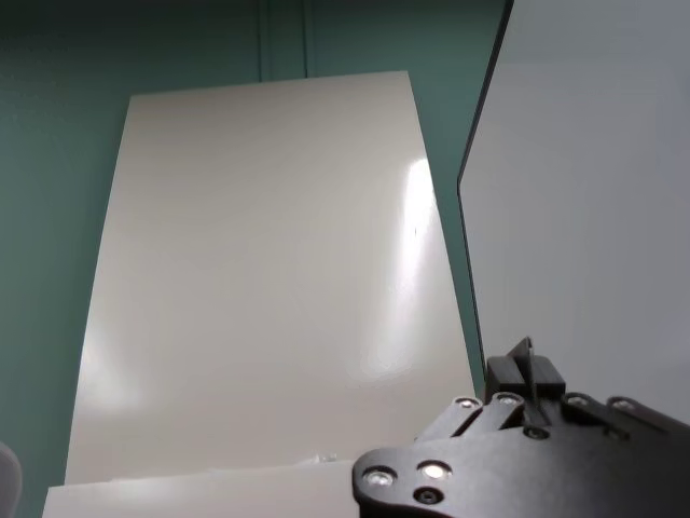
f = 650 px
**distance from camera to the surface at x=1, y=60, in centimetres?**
197.8 centimetres

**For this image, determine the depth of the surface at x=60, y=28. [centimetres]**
201.6 centimetres

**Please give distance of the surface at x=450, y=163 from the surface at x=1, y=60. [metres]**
1.380 metres

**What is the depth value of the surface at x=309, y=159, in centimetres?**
168.4 centimetres

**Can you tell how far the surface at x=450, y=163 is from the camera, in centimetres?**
177.7 centimetres

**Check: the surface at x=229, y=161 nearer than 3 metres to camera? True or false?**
true

